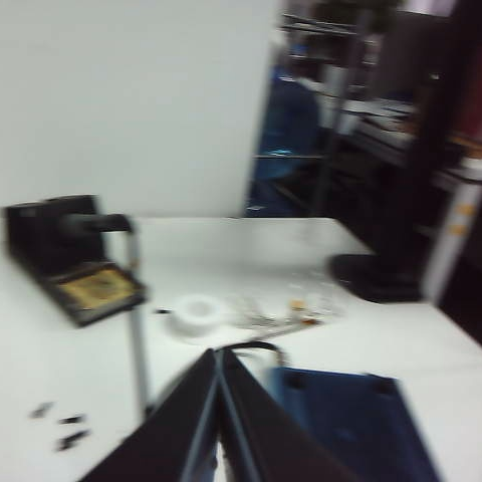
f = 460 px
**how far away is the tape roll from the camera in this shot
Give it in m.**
0.407m

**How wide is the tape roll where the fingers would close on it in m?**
0.047m

